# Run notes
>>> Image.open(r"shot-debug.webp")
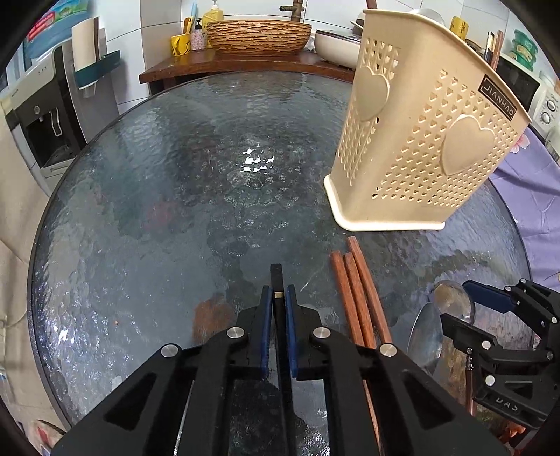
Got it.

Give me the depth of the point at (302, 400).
Approximately 9.8 centimeters.
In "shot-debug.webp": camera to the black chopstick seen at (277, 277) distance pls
Around 13.0 centimeters.
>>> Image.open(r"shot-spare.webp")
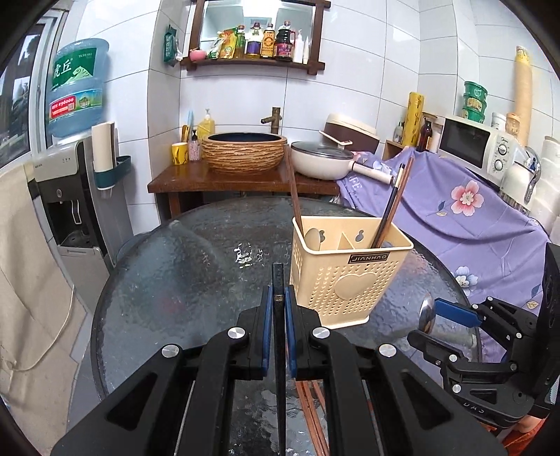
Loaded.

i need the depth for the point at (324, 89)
The point at (324, 89) sits about 100.3 centimeters away.
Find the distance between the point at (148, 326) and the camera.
Maybe 26.3 centimeters.
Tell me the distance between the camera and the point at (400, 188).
I'd estimate 26.7 centimeters.
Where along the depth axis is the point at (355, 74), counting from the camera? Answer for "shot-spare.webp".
94.7 centimeters from the camera.
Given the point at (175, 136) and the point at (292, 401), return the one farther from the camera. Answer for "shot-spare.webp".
Probably the point at (175, 136).
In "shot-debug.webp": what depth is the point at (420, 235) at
Depth: 17.4 centimeters.
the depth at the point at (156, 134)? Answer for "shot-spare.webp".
Roughly 76.1 centimeters from the viewpoint.
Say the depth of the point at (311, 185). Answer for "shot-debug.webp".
Maybe 19.1 centimeters.
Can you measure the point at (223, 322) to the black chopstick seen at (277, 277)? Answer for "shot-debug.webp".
About 4.4 centimeters.
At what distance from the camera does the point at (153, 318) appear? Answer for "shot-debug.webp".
Estimated at 11.4 centimeters.
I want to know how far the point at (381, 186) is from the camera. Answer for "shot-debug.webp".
Roughly 12.6 centimeters.
